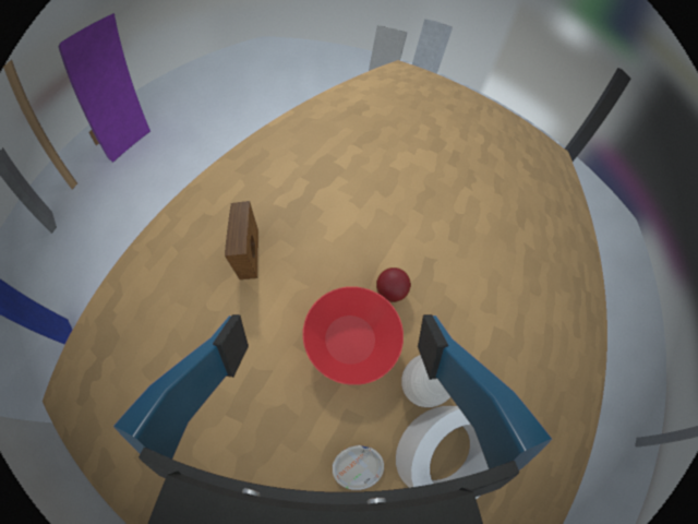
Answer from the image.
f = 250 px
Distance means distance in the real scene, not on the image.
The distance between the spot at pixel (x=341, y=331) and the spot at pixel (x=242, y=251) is 0.134 m.
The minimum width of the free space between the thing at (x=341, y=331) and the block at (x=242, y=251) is 0.080 m.
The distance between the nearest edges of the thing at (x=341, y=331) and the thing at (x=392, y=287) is 0.010 m.
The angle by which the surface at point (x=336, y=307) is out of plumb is 36 degrees.
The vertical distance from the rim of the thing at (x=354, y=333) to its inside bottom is 0.031 m.
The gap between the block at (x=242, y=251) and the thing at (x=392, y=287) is 0.138 m.
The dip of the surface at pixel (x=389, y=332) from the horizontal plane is 55 degrees.
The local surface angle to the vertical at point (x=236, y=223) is 90 degrees.
